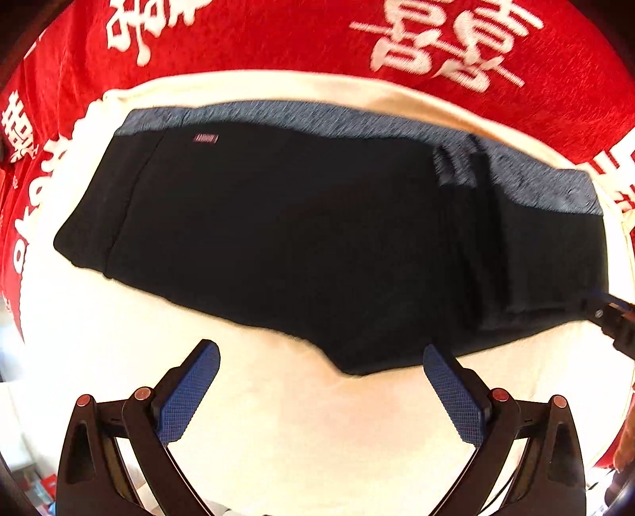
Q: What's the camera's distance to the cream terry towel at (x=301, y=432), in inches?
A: 7.2in
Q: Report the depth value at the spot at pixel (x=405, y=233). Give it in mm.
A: 193mm
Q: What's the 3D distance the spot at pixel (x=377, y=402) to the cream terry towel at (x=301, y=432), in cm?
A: 7.2cm
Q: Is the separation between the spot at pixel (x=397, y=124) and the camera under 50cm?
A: yes
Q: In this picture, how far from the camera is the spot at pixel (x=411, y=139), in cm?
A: 21.3cm
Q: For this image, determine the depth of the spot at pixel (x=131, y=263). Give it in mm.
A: 204mm
